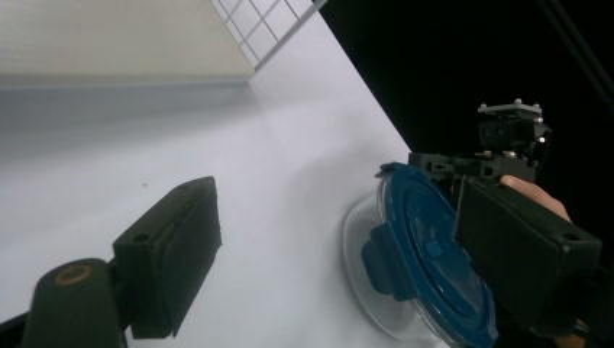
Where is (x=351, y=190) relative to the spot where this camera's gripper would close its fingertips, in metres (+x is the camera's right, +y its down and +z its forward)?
(0.036, 0.010, 0.216)

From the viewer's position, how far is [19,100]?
14.8cm

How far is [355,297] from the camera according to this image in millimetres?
256

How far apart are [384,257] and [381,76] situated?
1056 millimetres

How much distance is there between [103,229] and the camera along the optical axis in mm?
149

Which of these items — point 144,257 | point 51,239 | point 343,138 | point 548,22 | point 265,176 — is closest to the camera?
point 144,257

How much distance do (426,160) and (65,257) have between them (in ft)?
0.900

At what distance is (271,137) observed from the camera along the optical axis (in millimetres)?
275

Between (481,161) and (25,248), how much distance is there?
33.1 cm

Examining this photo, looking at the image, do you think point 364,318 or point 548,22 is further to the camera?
point 548,22

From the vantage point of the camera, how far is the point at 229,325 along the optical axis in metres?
0.171

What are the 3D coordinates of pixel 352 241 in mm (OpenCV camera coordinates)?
(42, 62, 289)

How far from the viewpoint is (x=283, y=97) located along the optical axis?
31.9 cm

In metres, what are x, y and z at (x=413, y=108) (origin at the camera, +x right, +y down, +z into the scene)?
(0.380, -0.238, 1.126)

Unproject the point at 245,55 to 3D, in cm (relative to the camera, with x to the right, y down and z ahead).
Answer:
(-5.5, -10.6, 28.0)

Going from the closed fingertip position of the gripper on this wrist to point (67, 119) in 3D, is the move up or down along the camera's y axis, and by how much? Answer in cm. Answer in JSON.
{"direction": "up", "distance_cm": 3.5}

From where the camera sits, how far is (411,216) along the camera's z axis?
24.4 cm

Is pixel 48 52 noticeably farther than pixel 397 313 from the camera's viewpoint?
No

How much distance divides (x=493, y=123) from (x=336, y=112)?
0.173m

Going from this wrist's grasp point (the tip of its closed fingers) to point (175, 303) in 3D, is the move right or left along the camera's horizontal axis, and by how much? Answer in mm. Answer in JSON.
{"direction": "left", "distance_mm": 39}

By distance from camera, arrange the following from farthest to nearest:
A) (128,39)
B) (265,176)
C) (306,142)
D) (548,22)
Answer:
(548,22)
(306,142)
(265,176)
(128,39)

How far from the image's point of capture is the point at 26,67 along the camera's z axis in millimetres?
146

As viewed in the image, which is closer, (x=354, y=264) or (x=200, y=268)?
(x=200, y=268)

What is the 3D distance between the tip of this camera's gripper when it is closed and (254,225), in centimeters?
11.5

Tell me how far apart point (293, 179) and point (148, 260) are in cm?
21.1

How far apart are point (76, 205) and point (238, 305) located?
9.8 cm

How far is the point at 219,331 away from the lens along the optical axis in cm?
16.5
